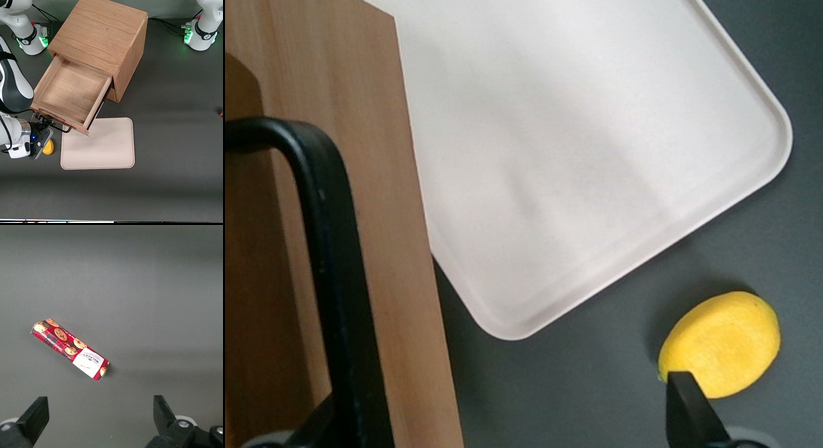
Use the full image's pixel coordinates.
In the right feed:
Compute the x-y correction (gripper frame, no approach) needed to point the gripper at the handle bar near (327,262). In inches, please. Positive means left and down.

1.7, -1.8

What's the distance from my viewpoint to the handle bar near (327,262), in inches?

4.5

